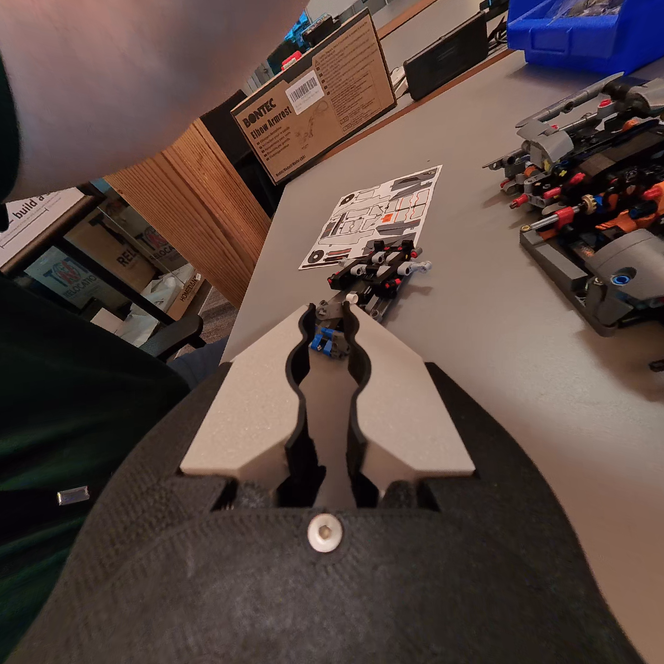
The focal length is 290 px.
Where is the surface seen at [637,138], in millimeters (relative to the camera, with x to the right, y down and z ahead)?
(185, -118, 178)

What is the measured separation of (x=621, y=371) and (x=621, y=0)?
0.40 m

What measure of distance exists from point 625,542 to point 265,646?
0.15m

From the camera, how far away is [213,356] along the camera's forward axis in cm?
44.3

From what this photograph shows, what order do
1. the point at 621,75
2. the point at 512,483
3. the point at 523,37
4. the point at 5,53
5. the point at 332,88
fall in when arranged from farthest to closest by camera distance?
the point at 332,88, the point at 523,37, the point at 621,75, the point at 5,53, the point at 512,483

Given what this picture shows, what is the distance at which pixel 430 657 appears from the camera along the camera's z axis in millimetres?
38

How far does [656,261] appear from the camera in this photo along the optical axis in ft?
0.41

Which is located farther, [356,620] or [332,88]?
[332,88]

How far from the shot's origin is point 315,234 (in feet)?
1.34

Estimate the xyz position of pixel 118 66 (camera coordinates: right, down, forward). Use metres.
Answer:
(-0.115, -0.143, 0.153)

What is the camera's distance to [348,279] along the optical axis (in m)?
0.28

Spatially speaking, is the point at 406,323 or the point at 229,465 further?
the point at 406,323

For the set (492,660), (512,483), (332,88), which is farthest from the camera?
(332,88)

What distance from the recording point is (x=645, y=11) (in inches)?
9.91

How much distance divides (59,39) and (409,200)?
0.30m

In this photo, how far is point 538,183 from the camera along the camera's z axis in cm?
21.8

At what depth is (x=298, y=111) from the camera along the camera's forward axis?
0.54 m

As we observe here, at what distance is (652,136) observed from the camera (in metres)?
0.17

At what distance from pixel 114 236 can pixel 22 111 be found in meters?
3.19

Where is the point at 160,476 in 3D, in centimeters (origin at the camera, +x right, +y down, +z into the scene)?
(-3.6, 3.1, 6.1)

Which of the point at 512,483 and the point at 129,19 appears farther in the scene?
the point at 129,19

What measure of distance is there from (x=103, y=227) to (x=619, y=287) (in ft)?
11.04

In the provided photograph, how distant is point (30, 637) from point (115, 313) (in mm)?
2961
